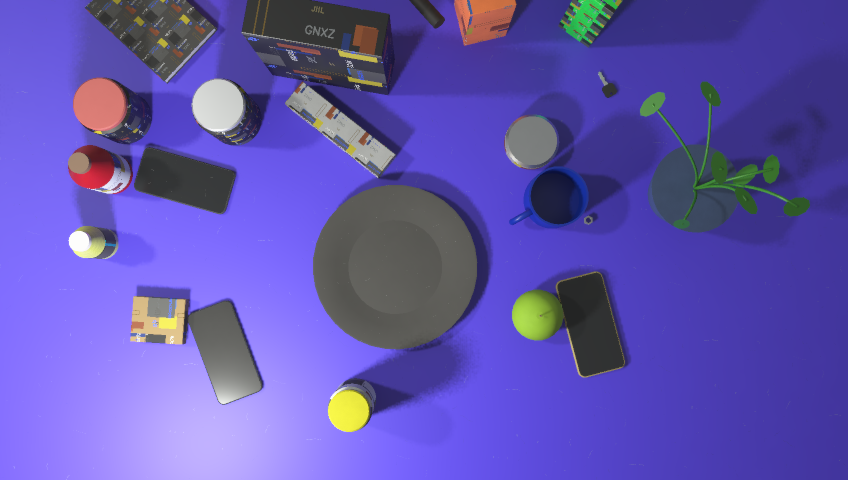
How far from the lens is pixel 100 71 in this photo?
5.526 feet

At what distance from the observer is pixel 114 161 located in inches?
62.30

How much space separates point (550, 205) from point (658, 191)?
0.187m

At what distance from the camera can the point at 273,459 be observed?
5.460ft

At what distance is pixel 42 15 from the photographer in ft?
5.535

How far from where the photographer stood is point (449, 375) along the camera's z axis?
5.479 ft

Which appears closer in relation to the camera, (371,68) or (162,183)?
(371,68)

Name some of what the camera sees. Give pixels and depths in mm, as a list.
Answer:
- box (322,43): 1390 mm
- can (531,142): 1648 mm

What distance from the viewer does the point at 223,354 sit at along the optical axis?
1661 millimetres

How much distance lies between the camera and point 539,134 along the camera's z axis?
5.409 feet

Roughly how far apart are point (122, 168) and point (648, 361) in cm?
87.9

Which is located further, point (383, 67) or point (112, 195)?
point (112, 195)

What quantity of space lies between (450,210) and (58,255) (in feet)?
2.065

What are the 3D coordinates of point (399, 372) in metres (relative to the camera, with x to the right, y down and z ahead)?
(-0.039, 0.211, 1.670)

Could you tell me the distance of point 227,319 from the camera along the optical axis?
5.457 feet

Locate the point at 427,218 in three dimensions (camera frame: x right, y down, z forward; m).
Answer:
(0.006, -0.034, 1.669)

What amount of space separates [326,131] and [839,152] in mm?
822
